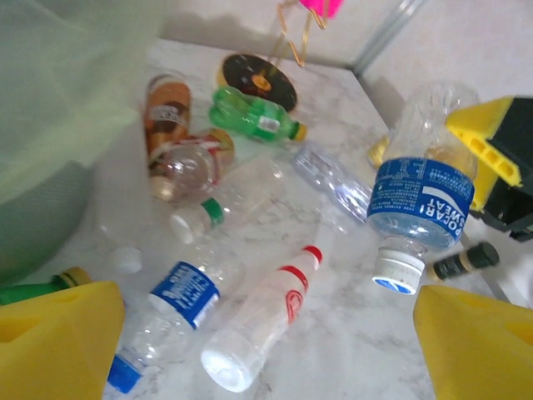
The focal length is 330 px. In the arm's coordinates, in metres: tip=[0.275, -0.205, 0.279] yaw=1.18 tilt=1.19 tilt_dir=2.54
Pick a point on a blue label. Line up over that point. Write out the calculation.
Blue label: pixel (425, 187)
Spot straight below the gripper: (135, 382)
Offset right in the image ≈ 0.125 m
Offset up in the image ≈ 0.100 m
Image right, in the arm's axes = (cos(yaw), sin(yaw)) = (cos(1.18), sin(1.18)) = (0.381, 0.925)
Image up, in the arm's axes = (-sin(yaw), cos(yaw)) = (-0.925, 0.381)
Move = offset right * image right + offset up * image up = 0.125 * (0.381, 0.925) + 0.100 * (-0.925, 0.381) = (-0.045, 0.154) m
New position = tip + move = (0.275, -0.205) + (-0.045, 0.154) = (0.230, -0.051) m
Distance to move = sqrt((-0.045)^2 + 0.154^2) = 0.160 m
Already lined up (within 0.02 m)? 0.160 >= 0.02, so no
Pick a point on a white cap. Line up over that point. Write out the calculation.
White cap: pixel (398, 270)
Spot straight below the gripper: (135, 382)
Offset right in the image ≈ 0.125 m
Offset up in the image ≈ 0.056 m
Image right, in the arm's axes = (cos(yaw), sin(yaw)) = (cos(1.18), sin(1.18)) = (0.381, 0.925)
Image up, in the arm's axes = (-sin(yaw), cos(yaw)) = (-0.925, 0.381)
Move = offset right * image right + offset up * image up = 0.125 * (0.381, 0.925) + 0.056 * (-0.925, 0.381) = (-0.004, 0.137) m
New position = tip + move = (0.275, -0.205) + (-0.004, 0.137) = (0.271, -0.068) m
Distance to move = sqrt((-0.004)^2 + 0.137^2) = 0.137 m
Already lined up (within 0.02 m)? 0.137 >= 0.02, so no
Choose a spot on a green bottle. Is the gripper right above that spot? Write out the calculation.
Green bottle: pixel (254, 117)
Spot straight below the gripper: (135, 382)
Offset right in the image ≈ 0.084 m
Offset up in the image ≈ 0.349 m
Image right, in the arm's axes = (cos(yaw), sin(yaw)) = (cos(1.18), sin(1.18)) = (0.381, 0.925)
Image up, in the arm's axes = (-sin(yaw), cos(yaw)) = (-0.925, 0.381)
Move = offset right * image right + offset up * image up = 0.084 * (0.381, 0.925) + 0.349 * (-0.925, 0.381) = (-0.291, 0.211) m
New position = tip + move = (0.275, -0.205) + (-0.291, 0.211) = (-0.016, 0.006) m
Distance to move = sqrt((-0.291)^2 + 0.211^2) = 0.359 m
Lined up (within 0.02 m)? 0.359 >= 0.02, so no
